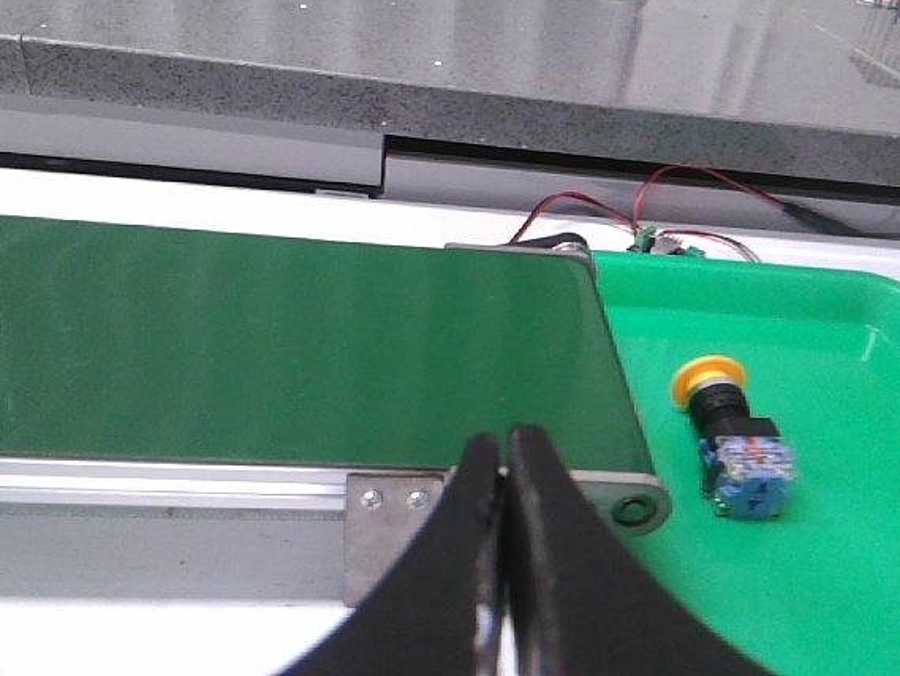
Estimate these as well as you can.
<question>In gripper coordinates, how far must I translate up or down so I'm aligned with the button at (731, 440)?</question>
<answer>The gripper's vertical error to the button at (731, 440), expressed in its own frame, is 4.8in down.</answer>
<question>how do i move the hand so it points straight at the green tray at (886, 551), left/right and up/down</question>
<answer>6.5in to the right and 6.4in down should do it.</answer>
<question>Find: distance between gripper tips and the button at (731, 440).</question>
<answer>It measures 10.3in.</answer>
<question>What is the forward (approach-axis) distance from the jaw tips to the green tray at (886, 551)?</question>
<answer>That'd be 7.3in.</answer>
